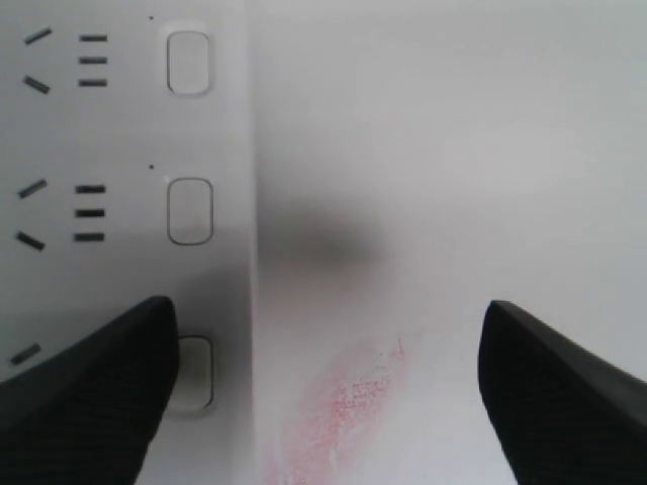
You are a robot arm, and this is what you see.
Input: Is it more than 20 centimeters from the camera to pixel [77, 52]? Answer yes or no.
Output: no
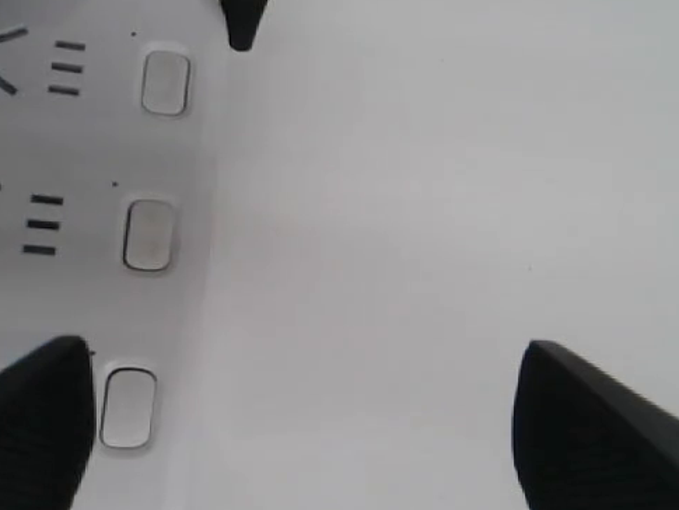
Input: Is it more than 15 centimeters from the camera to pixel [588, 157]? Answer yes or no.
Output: yes
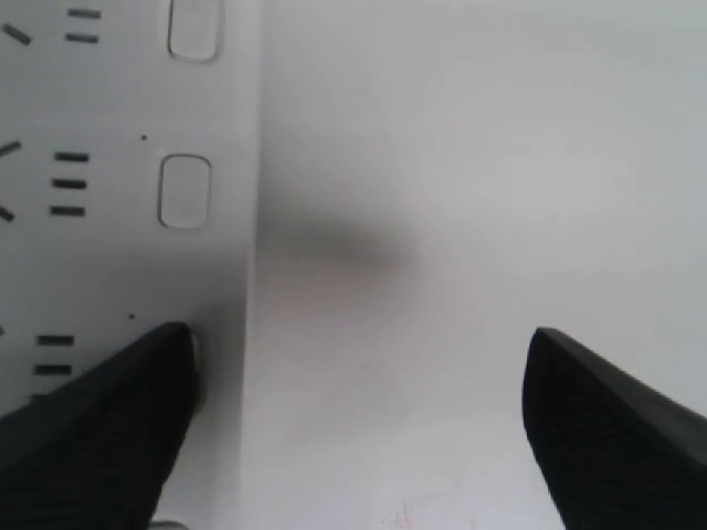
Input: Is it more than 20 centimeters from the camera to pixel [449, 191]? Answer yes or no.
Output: no
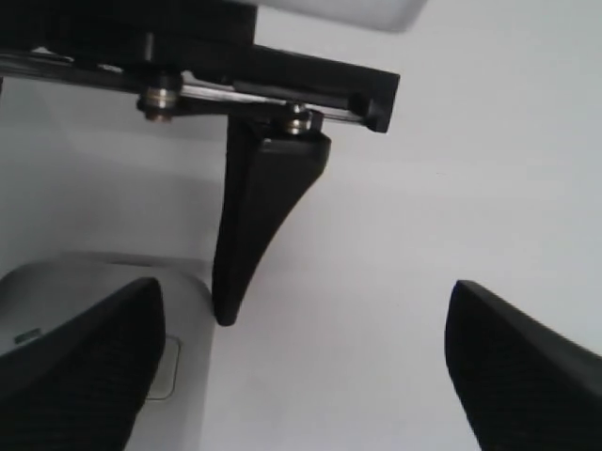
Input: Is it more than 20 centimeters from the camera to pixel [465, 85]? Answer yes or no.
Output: yes
